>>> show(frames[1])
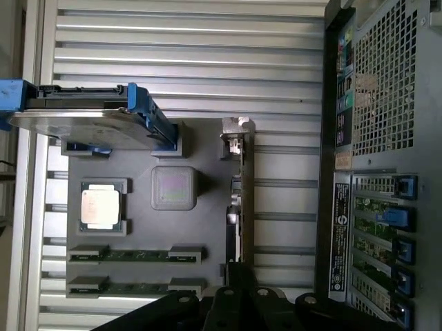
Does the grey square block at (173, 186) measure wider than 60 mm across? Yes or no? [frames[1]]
no
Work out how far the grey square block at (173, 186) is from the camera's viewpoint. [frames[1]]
174 mm
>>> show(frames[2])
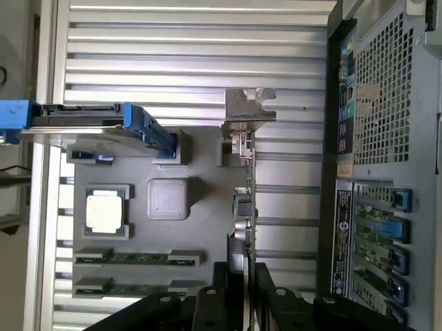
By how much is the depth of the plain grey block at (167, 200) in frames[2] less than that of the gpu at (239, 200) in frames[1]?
60 mm
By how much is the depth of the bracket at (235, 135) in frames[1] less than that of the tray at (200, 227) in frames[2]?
111 mm
